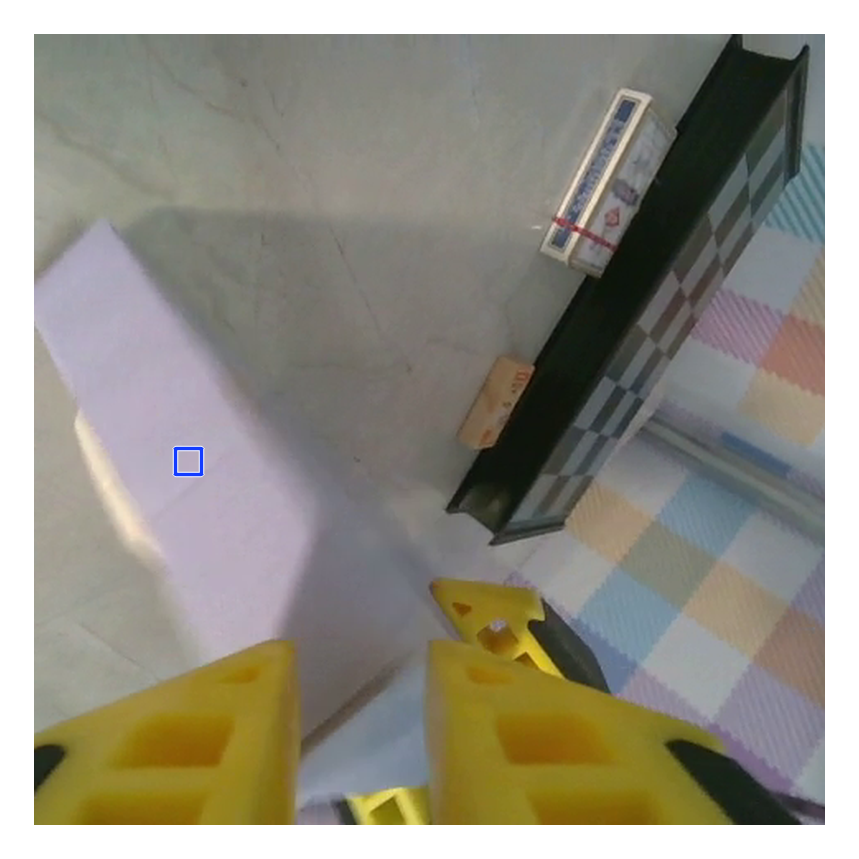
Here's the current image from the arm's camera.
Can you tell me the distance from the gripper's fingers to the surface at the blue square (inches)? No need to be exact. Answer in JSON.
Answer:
{"estimate_in": 2}
